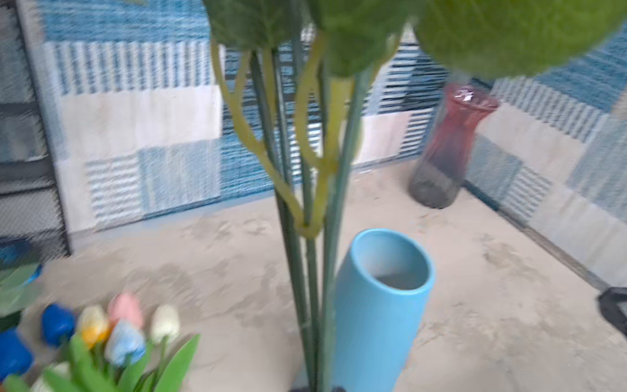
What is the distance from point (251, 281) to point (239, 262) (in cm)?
3.8

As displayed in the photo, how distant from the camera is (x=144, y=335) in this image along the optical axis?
45.1cm

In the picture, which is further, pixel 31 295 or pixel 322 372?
pixel 31 295

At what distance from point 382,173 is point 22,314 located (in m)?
0.662

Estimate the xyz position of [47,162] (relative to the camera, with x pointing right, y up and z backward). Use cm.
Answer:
(-32.9, 3.8, -46.7)

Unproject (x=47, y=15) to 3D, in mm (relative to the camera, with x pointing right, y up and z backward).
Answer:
(-291, 185, -412)

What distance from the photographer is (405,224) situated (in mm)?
714

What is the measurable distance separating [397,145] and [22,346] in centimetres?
77.0

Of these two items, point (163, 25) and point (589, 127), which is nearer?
point (163, 25)

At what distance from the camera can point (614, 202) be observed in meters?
0.677

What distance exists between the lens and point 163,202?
0.623 metres

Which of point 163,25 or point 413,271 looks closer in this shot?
point 413,271

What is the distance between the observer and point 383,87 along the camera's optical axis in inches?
30.56

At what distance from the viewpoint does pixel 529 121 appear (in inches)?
30.46

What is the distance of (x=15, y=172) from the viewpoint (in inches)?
18.23

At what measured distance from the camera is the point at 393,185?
0.814 metres

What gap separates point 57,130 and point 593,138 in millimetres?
868
